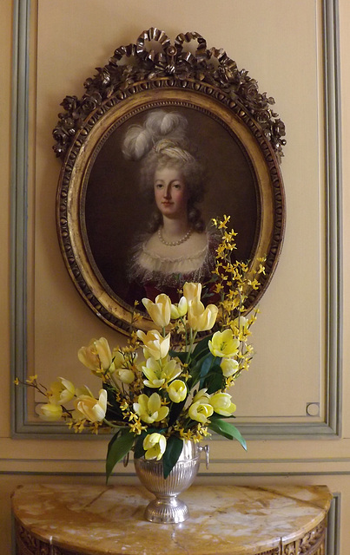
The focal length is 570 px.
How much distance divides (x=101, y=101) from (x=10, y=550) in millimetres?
1531

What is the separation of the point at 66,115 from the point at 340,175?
37.1 inches

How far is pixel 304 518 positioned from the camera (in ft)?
5.20

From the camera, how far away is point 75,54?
6.35 feet

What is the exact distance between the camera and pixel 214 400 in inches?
58.6

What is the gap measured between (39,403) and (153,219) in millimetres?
726

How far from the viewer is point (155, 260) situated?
1.89 metres

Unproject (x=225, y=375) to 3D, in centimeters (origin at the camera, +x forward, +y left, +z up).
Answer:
(151, -13, -26)

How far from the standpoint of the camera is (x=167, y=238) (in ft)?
6.24

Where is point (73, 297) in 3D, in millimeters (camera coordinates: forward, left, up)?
(1918, 342, -69)

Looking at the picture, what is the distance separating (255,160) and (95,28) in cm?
71

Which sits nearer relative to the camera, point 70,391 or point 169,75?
point 70,391

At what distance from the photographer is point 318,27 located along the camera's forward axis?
1960mm

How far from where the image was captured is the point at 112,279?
1.89 meters

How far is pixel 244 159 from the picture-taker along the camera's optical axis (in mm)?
1905

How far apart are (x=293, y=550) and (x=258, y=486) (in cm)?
36

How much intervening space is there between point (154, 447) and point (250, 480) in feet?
2.08

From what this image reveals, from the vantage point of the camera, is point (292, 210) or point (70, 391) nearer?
point (70, 391)

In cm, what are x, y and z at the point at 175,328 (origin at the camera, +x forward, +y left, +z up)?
(157, 0, -14)

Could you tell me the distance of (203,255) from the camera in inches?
74.2

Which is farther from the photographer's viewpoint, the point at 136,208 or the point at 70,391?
the point at 136,208
